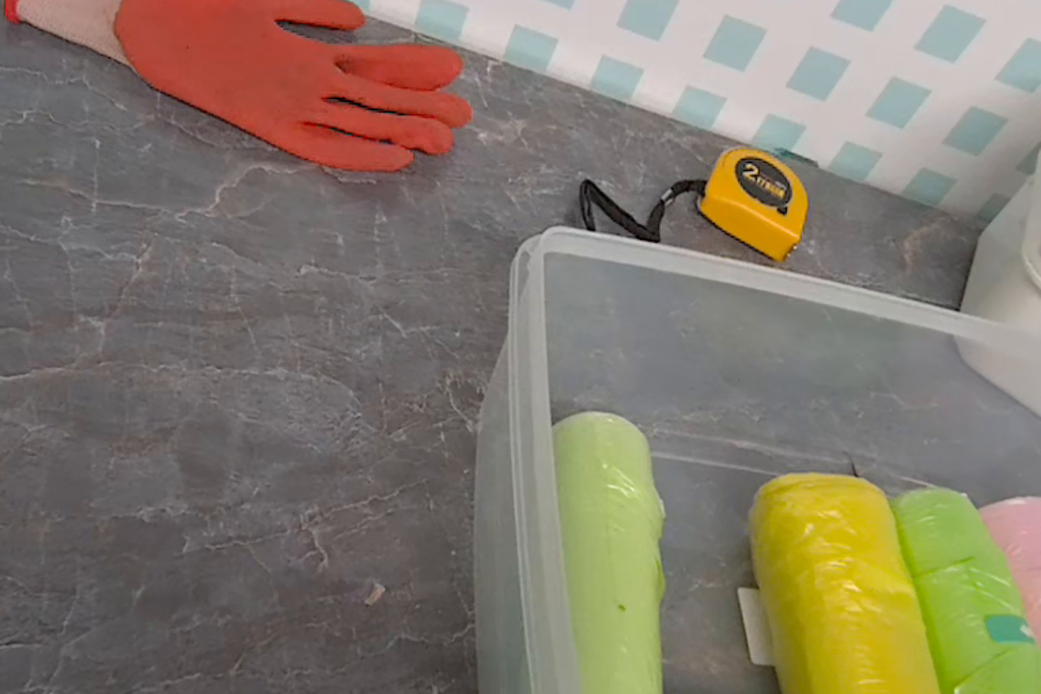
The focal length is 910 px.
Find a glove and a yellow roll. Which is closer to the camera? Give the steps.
Glove: pixel (340, 105), depth ≈ 46.3 cm
Yellow roll: pixel (829, 564), depth ≈ 33.8 cm
Depths: 33.8 < 46.3
Closer: yellow roll
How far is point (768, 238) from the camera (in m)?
0.509
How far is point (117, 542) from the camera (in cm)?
31.4
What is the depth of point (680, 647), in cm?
35.5
